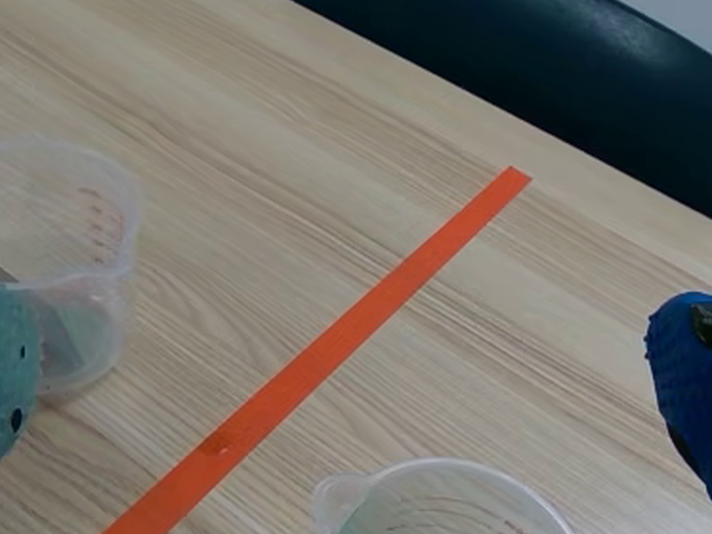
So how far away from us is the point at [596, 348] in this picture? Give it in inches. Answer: 16.8
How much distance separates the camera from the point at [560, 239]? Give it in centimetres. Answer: 49.4
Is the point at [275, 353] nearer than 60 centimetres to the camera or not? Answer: Yep
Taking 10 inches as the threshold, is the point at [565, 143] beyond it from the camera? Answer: Yep
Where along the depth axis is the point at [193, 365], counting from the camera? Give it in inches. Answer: 14.9
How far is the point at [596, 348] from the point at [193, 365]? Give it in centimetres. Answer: 22.6
